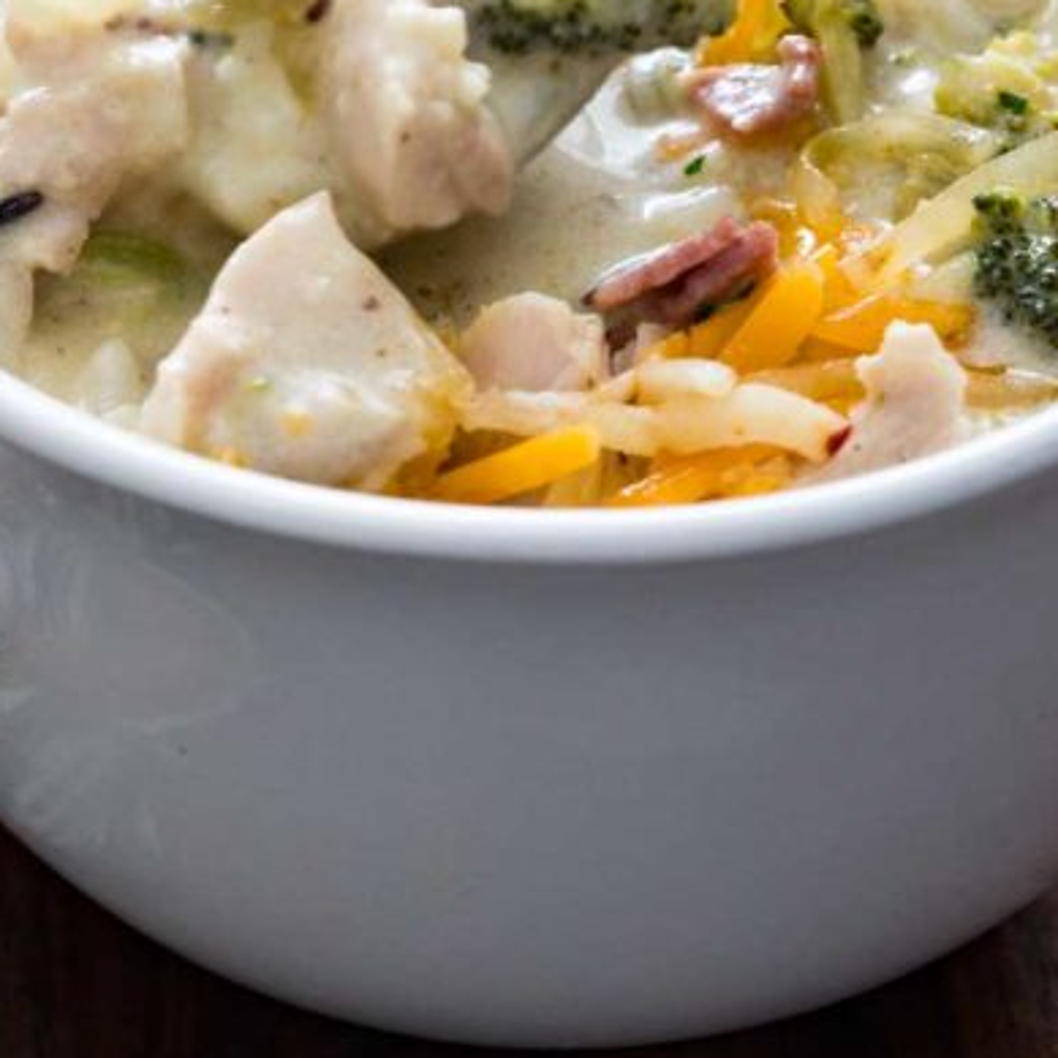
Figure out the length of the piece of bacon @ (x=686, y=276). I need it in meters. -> 0.017m.
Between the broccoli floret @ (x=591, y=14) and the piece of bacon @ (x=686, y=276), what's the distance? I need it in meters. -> 0.030m.
